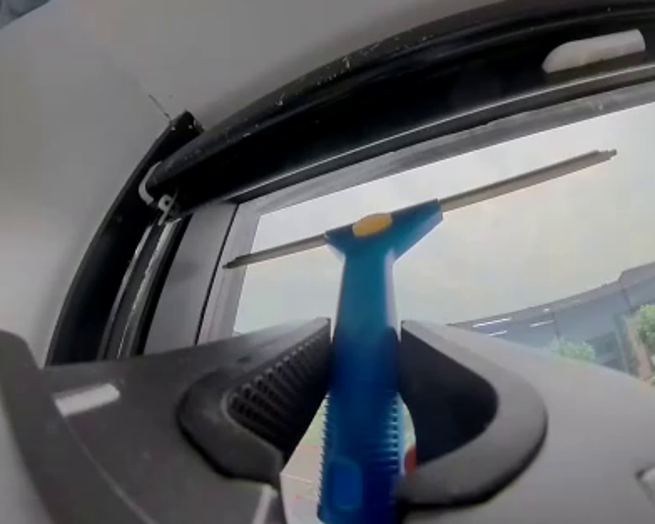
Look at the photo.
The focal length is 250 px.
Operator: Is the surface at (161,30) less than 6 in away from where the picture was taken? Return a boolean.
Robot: False
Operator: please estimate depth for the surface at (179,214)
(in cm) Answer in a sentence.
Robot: The range from the camera to the surface at (179,214) is 23.4 cm.
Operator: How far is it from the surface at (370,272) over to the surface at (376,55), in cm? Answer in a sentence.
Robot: The direct distance between the surface at (370,272) and the surface at (376,55) works out to 12.5 cm.
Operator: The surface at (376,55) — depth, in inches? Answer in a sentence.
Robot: In camera coordinates, the surface at (376,55) has a depth of 4.5 in.
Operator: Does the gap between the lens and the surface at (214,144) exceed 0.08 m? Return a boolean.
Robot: True
